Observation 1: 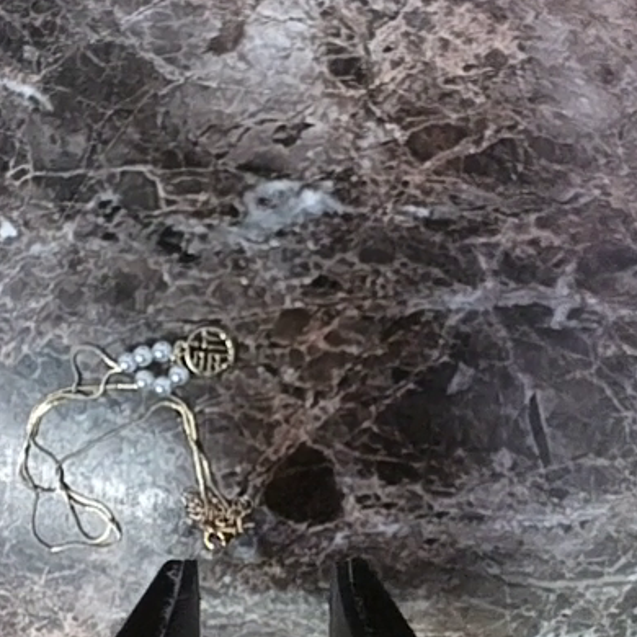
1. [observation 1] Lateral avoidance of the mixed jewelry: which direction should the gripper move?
right
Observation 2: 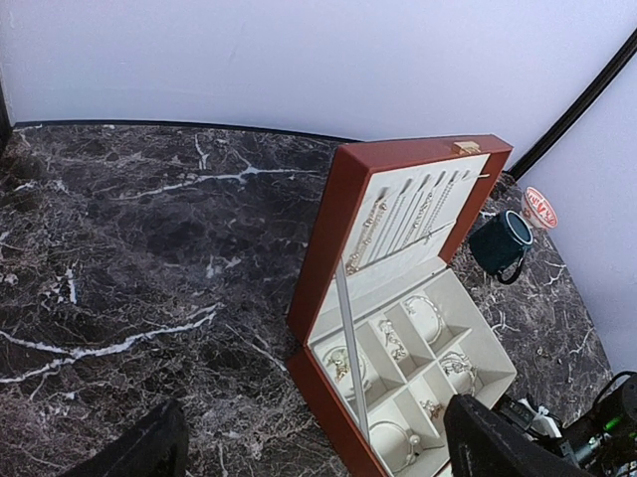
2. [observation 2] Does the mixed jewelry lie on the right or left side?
right
